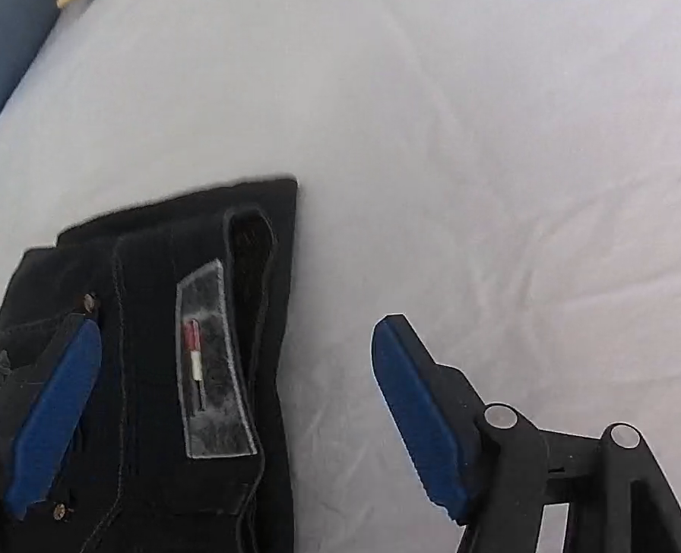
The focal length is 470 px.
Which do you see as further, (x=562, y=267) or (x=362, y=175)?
(x=362, y=175)

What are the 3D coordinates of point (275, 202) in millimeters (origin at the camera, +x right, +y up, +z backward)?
(-37, 42, -263)

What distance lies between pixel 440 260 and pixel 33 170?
54.8cm

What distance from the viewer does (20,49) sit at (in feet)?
2.637

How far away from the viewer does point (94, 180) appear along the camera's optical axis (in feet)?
1.362

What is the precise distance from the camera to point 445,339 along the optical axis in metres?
0.200

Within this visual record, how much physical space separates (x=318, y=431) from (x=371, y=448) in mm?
28

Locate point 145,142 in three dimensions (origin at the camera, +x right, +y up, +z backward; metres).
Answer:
(-0.176, 0.121, -0.390)

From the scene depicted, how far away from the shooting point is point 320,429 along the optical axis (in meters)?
0.213

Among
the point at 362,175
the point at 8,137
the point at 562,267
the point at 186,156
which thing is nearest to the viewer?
the point at 562,267

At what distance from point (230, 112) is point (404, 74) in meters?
0.147

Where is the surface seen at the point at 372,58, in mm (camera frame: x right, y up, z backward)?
(25, 139, -283)

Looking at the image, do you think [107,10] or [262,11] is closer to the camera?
[262,11]

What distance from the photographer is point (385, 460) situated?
194 millimetres

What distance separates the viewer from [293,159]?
0.285 m

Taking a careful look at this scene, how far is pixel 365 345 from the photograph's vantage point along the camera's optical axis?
0.218 meters

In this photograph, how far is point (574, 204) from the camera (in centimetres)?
18.8

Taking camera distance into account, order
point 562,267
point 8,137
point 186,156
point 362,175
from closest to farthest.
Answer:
point 562,267
point 362,175
point 186,156
point 8,137

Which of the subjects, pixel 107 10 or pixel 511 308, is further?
pixel 107 10

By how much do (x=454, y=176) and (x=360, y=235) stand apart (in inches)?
2.20

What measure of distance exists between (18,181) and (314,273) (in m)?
0.527

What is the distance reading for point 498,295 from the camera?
0.639 feet

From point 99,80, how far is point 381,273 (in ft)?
1.662
